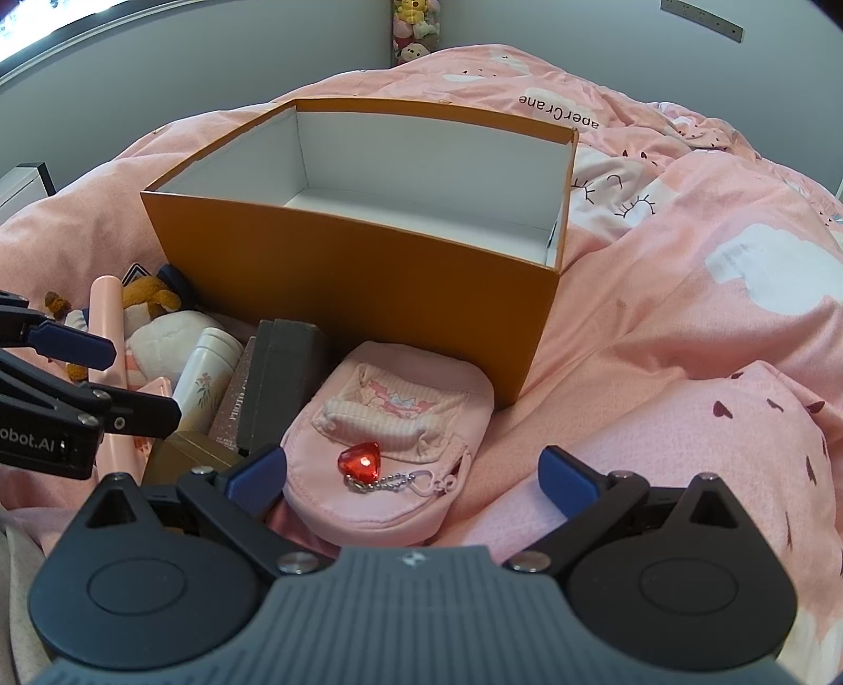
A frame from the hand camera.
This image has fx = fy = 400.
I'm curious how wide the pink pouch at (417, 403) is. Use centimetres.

8.5

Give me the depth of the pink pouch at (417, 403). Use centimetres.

20.9

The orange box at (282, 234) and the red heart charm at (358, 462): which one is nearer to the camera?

red heart charm

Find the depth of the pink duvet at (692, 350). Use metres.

0.204

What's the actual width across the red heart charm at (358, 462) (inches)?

0.8

